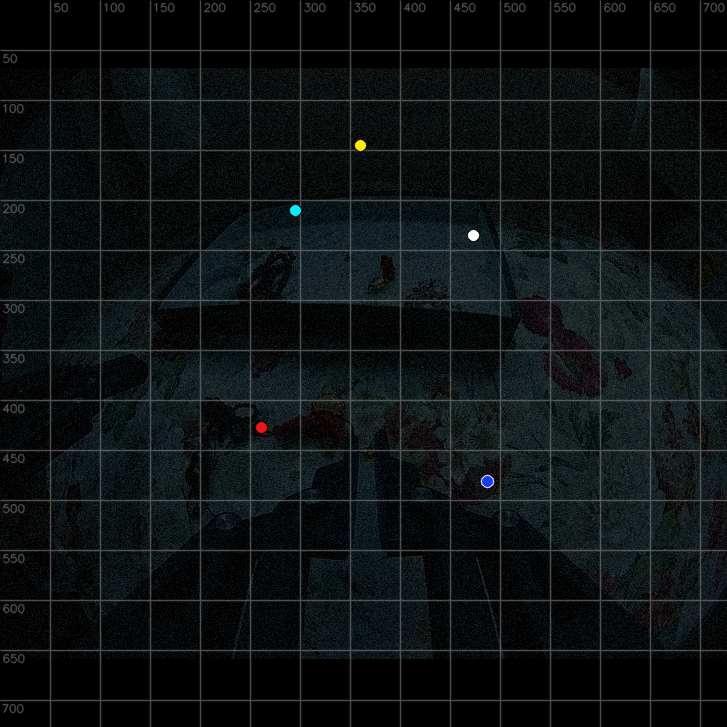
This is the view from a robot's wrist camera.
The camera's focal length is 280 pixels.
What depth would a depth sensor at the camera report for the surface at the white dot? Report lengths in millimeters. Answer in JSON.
{"result_mm": 270}
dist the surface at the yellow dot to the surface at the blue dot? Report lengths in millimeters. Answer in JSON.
{"result_mm": 577}
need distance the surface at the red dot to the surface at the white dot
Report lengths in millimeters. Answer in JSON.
{"result_mm": 285}
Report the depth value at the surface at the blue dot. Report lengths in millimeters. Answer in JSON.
{"result_mm": 136}
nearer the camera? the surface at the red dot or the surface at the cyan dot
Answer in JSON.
{"result": "surface at the red dot"}
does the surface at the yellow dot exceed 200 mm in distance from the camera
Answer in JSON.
{"result": true}
